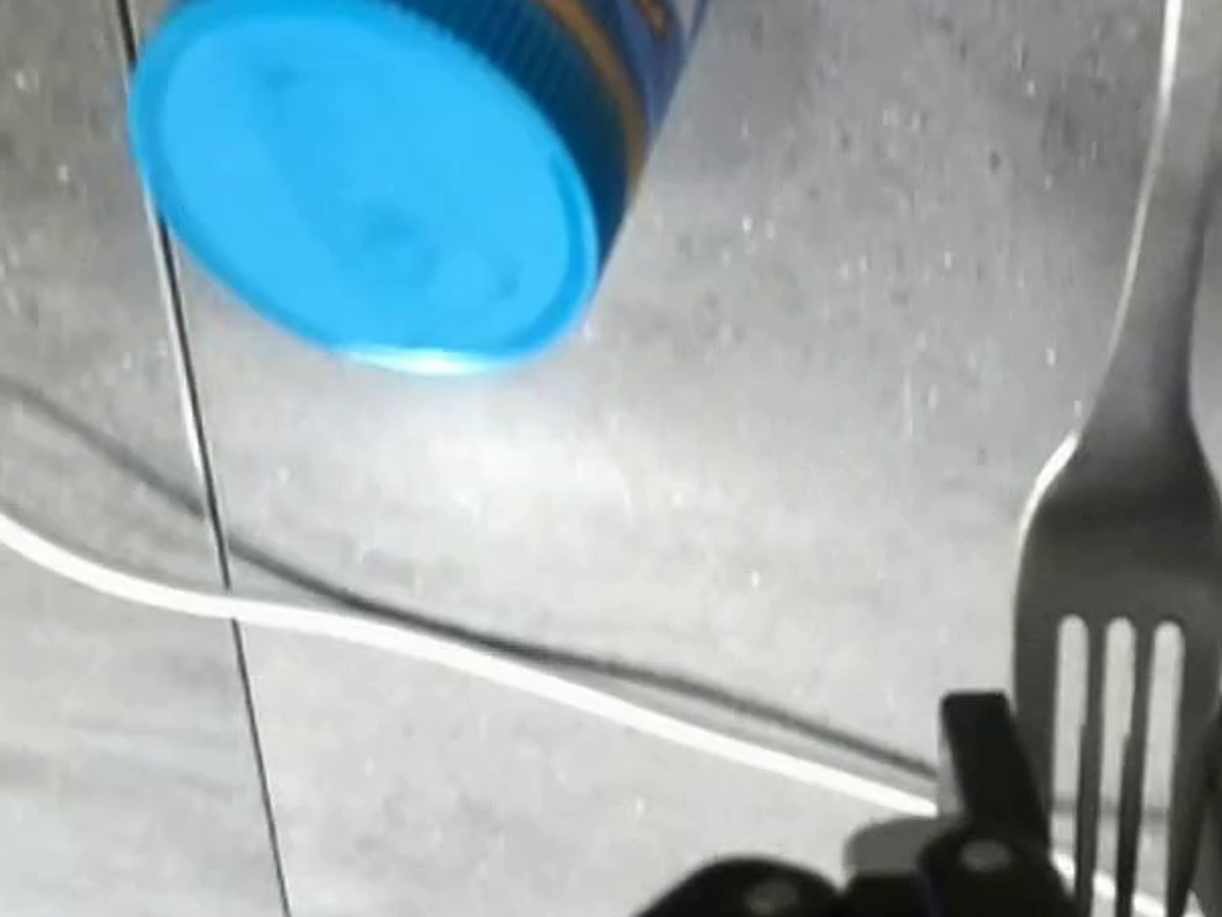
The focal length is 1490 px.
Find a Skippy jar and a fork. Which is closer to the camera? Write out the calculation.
Skippy jar: pixel (405, 73), depth ≈ 20.7 cm
Fork: pixel (1125, 519), depth ≈ 16.5 cm
Depths: 16.5 < 20.7
Closer to the camera: fork
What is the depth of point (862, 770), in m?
0.558
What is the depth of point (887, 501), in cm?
44.2
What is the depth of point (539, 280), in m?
0.231
